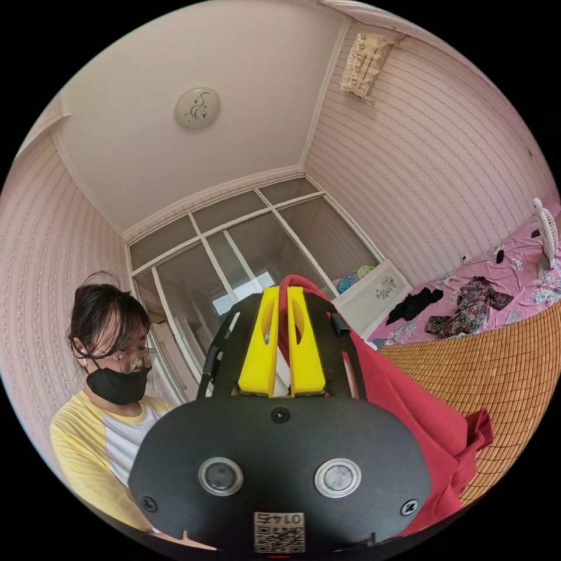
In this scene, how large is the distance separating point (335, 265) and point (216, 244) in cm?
164.2

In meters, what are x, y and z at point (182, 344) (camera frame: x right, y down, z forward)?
(-1.142, 0.680, 1.649)

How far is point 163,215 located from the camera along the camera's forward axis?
196.1 centimetres

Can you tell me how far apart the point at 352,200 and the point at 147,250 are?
3.136 m

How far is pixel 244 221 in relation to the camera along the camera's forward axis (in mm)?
2175

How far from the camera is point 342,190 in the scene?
217.9 centimetres

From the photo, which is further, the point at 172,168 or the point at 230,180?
the point at 230,180

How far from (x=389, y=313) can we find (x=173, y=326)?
257.8 cm

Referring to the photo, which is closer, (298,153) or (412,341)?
(412,341)

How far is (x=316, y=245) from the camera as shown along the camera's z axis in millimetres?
2228

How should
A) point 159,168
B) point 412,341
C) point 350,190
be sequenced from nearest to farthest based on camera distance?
point 412,341, point 159,168, point 350,190

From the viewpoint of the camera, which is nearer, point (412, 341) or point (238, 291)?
point (412, 341)

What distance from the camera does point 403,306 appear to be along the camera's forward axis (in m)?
1.495

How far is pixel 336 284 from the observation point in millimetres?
2055

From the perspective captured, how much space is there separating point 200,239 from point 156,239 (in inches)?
30.56

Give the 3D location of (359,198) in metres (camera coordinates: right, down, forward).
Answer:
(1.126, -1.255, 2.011)

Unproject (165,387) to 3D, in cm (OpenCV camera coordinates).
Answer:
(-136.6, 119.2, 143.8)

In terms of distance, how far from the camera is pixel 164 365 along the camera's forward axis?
5.216 ft

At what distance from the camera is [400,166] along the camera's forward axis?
1.264 m

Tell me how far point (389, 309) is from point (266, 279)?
1572mm

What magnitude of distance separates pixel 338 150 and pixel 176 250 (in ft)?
8.723

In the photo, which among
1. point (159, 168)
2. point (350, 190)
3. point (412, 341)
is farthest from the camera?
point (350, 190)

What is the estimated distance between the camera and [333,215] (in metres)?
2.418
